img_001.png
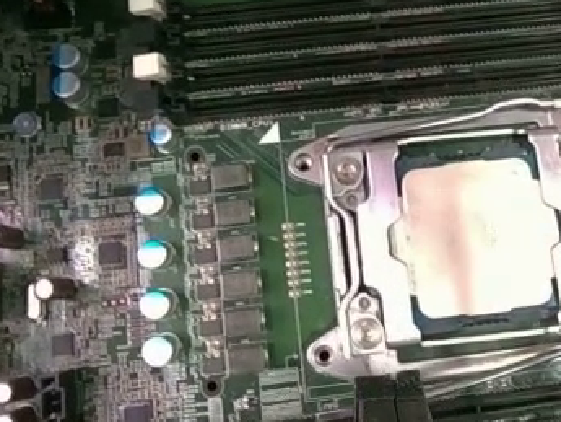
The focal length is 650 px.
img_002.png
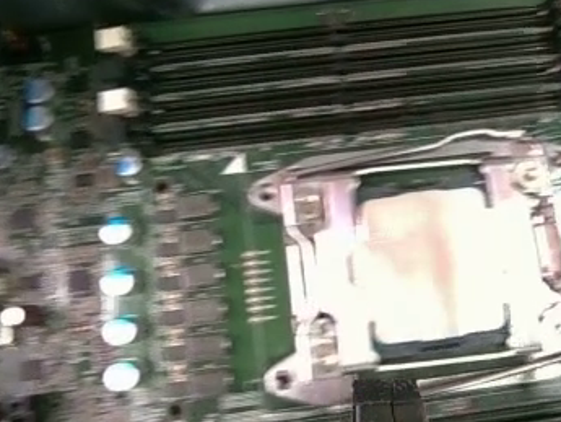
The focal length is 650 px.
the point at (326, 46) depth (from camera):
208 mm
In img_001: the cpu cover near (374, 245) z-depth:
185 mm
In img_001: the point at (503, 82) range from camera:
192 mm
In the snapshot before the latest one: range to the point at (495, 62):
194 mm
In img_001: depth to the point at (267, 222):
193 mm
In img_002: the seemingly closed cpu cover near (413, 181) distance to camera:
196 mm
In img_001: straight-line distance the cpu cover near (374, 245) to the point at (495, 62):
70 mm
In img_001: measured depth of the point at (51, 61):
204 mm
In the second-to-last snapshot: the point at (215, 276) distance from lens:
192 mm
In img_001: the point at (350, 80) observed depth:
196 mm
